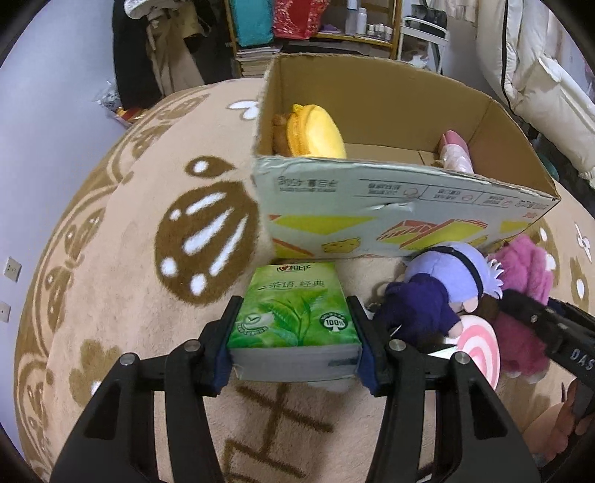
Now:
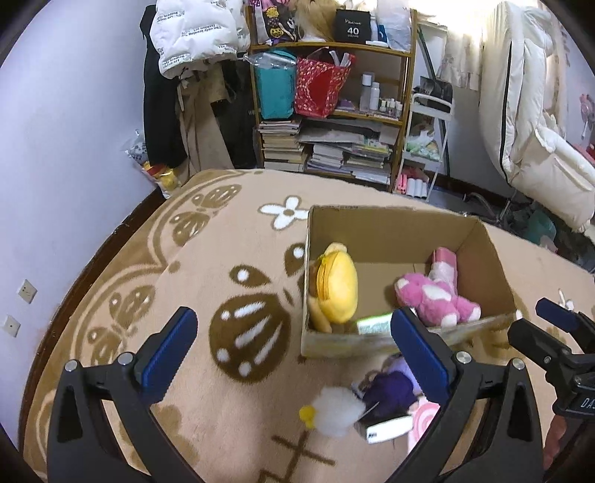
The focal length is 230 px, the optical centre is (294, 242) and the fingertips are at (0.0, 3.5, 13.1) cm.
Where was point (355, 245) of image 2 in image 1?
[340, 115]
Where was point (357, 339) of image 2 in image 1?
[349, 174]
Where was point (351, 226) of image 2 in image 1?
[332, 83]
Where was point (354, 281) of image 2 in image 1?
[341, 147]
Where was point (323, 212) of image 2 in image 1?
[293, 61]
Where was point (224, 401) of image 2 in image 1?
[171, 334]
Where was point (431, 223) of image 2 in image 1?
[437, 90]
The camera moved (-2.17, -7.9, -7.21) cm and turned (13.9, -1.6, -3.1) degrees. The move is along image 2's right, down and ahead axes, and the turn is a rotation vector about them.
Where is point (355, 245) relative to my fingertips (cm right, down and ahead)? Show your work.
Same point in image 1: (340, 115)
Lens distortion: too large to triangulate
Depth ≈ 30.0 cm
Right of the camera ≈ 8.1 cm
Down from the camera ≈ 0.3 cm
From the fingertips = (right, down, depth) − fingertips = (8.1, 0.3, 30.0) − (0.0, 3.5, 13.1) = (8.1, -3.2, 16.9) cm
Between the fingers? no
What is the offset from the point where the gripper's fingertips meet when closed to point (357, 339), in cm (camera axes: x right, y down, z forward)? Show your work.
Same point in image 1: (349, 174)
Lens distortion: too large to triangulate
Depth ≈ 16.6 cm
Right of the camera ≈ 5.0 cm
Down from the camera ≈ 7.7 cm
From the fingertips = (right, down, depth) − fingertips = (5.0, 7.7, 16.6) − (0.0, 3.5, 13.1) = (5.0, 4.2, 3.5) cm
Between the fingers? no
